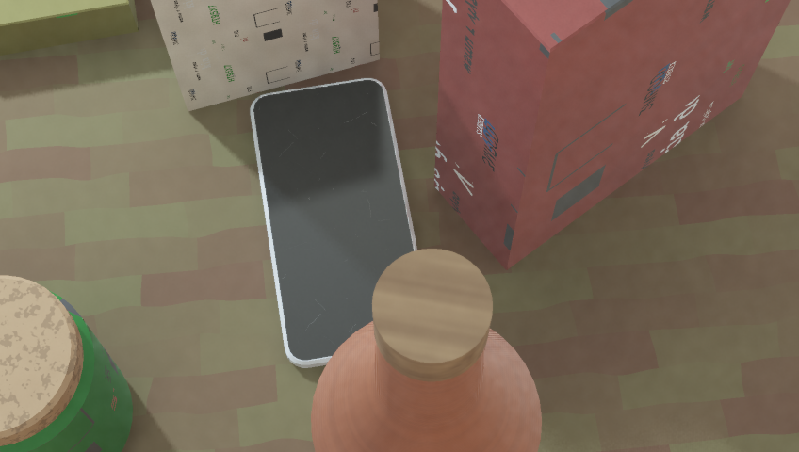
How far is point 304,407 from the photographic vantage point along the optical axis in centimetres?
62.4

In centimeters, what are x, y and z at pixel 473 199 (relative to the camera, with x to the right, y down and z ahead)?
(3.5, -1.3, 62.3)

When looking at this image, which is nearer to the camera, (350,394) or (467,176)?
(350,394)

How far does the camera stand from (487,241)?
0.65 metres

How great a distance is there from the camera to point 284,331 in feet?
2.07

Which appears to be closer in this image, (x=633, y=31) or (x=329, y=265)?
(x=633, y=31)

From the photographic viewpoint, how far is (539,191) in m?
0.58

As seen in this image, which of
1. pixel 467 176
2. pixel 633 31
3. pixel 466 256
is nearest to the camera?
pixel 633 31

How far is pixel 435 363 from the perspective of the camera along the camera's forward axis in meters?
0.32

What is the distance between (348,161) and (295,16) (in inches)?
3.12

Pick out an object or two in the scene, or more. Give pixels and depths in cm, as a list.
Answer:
- phone [329, 208]: 65.4 cm

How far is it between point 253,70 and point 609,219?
19.5 cm

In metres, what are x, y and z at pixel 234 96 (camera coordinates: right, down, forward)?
(-0.086, -0.067, 0.683)

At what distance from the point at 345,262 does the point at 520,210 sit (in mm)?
105

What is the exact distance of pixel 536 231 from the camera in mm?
626

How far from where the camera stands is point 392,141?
0.67m

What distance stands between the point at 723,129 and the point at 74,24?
1.119ft

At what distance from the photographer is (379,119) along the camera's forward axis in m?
0.67
